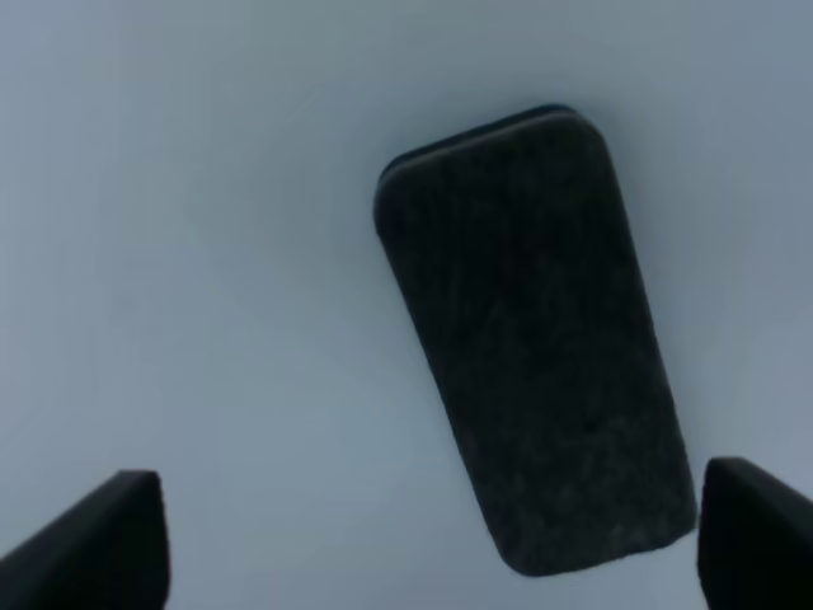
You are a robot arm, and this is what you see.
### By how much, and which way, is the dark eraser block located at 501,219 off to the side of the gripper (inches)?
right 0.7 in

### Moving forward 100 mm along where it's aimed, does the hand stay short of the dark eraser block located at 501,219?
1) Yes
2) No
2

